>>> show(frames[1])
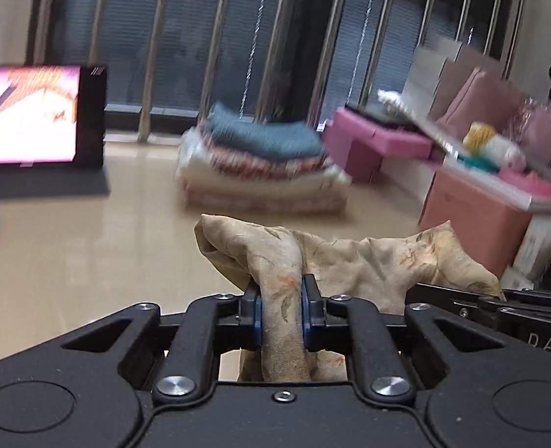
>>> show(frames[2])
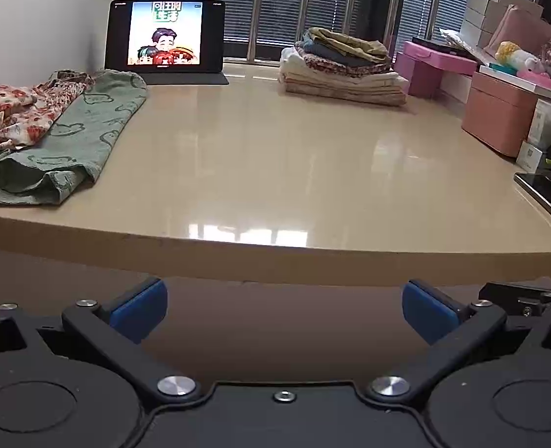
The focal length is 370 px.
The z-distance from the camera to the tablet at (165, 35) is 74.9 cm.
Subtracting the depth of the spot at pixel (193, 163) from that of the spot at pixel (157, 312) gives -27.9 cm.
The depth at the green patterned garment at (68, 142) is 40.2 cm.
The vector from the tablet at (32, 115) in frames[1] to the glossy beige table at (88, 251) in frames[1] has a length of 31.8 cm.
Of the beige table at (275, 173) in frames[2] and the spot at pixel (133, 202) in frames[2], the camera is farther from the beige table at (275, 173) in frames[2].
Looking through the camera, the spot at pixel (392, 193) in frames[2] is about 39.8 cm away.
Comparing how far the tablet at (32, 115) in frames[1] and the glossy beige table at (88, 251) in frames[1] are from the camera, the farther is the tablet.
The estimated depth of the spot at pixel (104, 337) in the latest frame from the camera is 7.5 cm.
